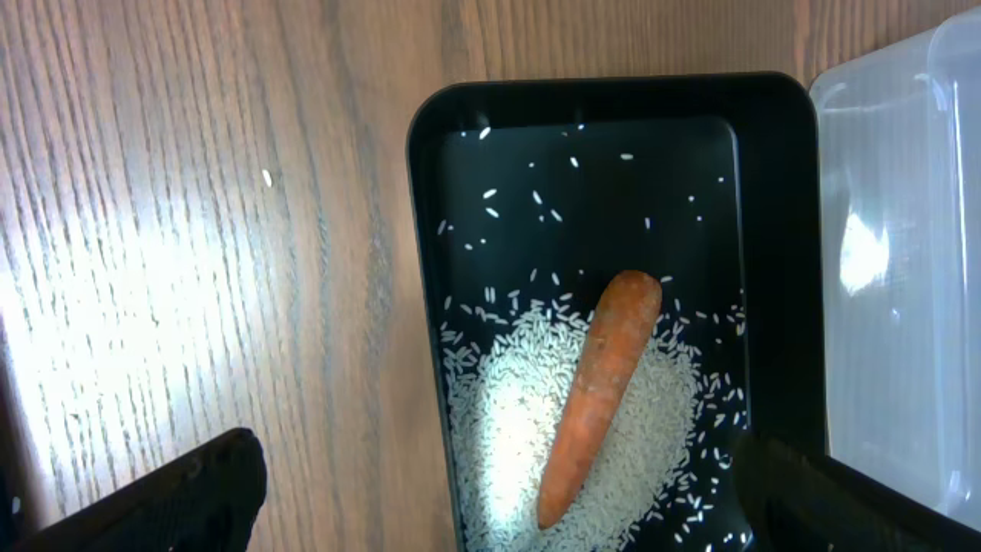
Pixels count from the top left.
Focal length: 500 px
Query: State the distance between the gripper fingertips and the small orange carrot. Report lengths in cm.
Result: roughly 14.2 centimetres
